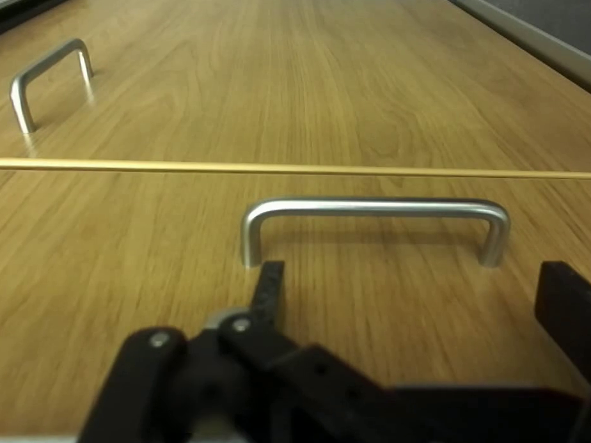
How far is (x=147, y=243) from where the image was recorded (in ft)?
0.71

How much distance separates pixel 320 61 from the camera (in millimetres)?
461

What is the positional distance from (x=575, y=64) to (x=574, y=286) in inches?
15.73

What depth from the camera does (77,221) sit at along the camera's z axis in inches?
9.02

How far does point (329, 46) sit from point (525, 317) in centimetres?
39.9

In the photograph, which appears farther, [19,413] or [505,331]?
[505,331]

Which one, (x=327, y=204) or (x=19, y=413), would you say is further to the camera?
(x=327, y=204)

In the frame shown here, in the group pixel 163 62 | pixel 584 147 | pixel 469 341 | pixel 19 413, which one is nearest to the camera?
pixel 19 413

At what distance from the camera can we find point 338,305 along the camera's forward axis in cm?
19.0

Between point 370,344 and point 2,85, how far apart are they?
355mm

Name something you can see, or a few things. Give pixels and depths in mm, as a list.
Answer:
- cabinet door (301, 91): 389 mm

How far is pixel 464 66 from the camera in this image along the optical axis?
470mm

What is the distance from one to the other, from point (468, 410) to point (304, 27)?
1.830ft

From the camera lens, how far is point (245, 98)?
14.56 inches

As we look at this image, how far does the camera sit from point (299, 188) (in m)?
0.26

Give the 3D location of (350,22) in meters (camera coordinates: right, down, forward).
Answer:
(0.072, -0.261, 0.612)

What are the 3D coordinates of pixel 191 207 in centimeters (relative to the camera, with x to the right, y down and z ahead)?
(-5.3, -0.7, 24.3)

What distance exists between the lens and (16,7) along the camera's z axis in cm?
52.8
